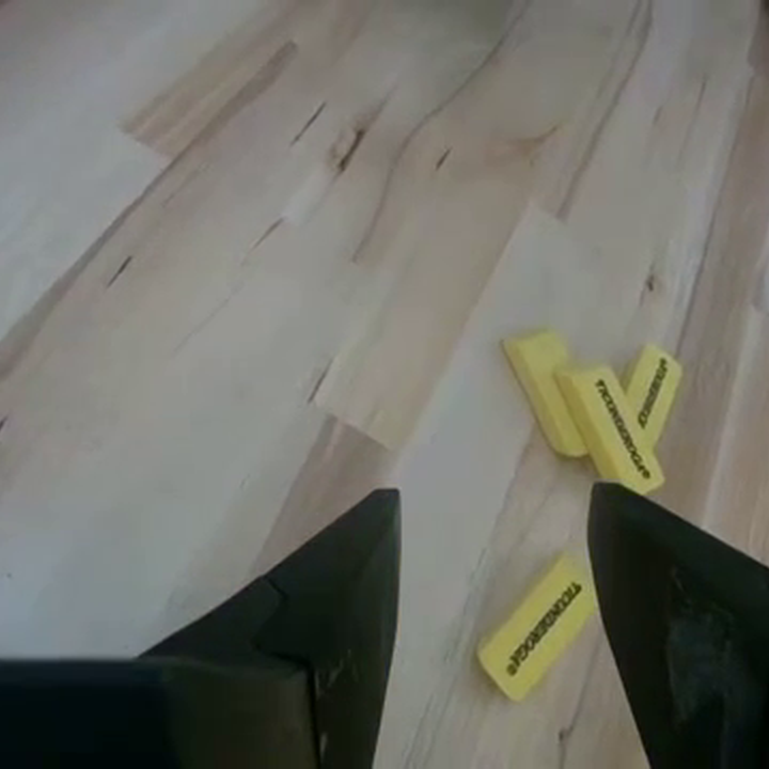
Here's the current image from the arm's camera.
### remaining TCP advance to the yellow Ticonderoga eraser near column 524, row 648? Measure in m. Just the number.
0.097

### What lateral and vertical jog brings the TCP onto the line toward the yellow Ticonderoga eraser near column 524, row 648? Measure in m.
0.018 right, then 0.109 down

